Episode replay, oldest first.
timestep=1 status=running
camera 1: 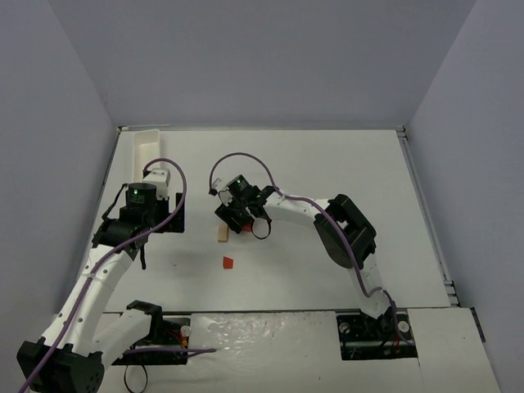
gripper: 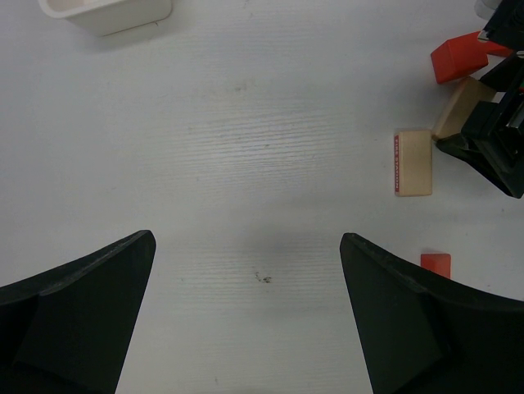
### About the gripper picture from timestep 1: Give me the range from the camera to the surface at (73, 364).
8.6 centimeters

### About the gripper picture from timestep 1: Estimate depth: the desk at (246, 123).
30.9 centimeters

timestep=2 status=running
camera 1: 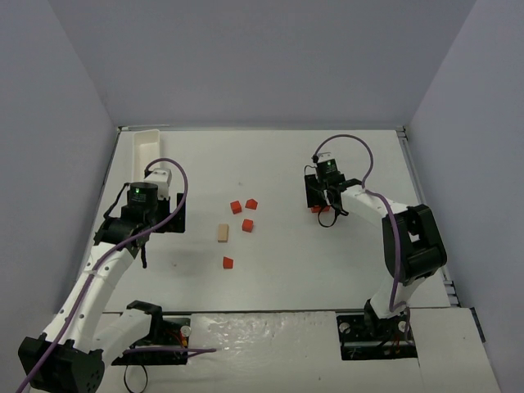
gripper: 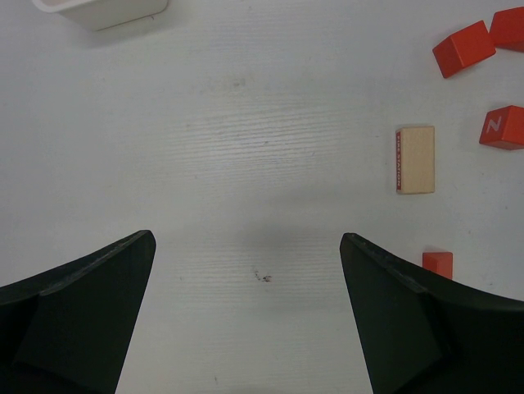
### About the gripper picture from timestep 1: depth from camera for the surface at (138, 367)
33.0 centimeters

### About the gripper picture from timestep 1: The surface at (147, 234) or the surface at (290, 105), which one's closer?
the surface at (147, 234)

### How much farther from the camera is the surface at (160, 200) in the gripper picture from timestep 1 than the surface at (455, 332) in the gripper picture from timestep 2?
25.3 centimeters

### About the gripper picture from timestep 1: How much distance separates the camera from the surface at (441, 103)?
29.7 centimeters

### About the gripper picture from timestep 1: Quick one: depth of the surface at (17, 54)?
31.8 centimeters

